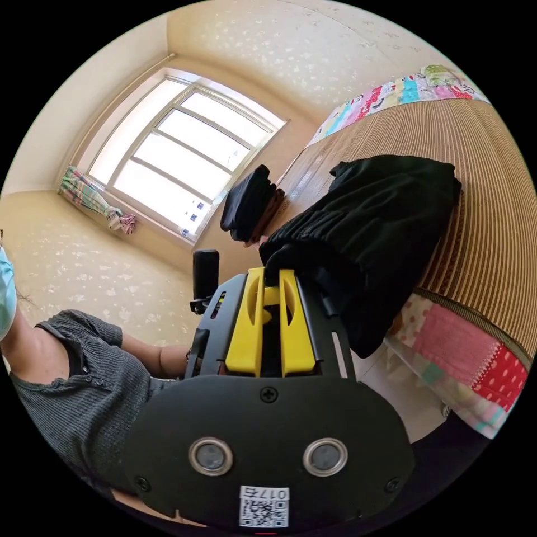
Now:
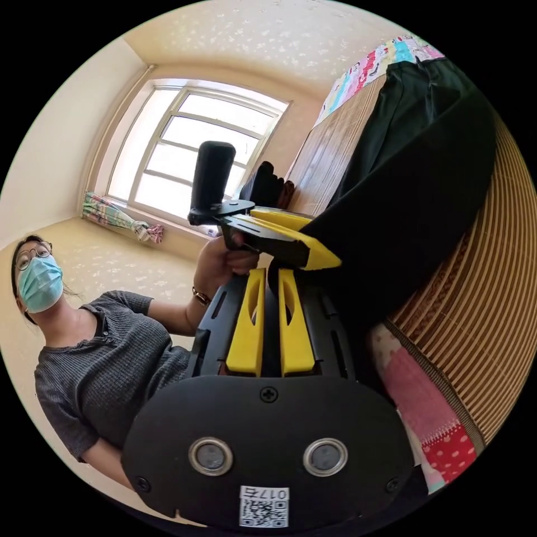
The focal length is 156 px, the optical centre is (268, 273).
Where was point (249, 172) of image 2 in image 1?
[235, 178]
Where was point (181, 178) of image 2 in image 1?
[165, 171]
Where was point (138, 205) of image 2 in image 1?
[116, 191]
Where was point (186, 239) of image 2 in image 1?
[158, 235]
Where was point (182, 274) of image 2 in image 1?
[148, 271]
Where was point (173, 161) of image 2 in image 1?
[161, 153]
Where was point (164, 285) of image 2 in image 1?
[130, 279]
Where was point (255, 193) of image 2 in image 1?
[247, 195]
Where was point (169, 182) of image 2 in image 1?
[153, 173]
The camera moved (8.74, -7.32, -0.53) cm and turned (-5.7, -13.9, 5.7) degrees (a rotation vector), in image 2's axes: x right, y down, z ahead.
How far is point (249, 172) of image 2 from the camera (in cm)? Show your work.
In image 1: (235, 178)
Lens distortion: too large to triangulate
Depth ≈ 160.3 cm
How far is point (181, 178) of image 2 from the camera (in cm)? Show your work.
In image 1: (165, 171)
Lens distortion: too large to triangulate
Depth ≈ 159.3 cm
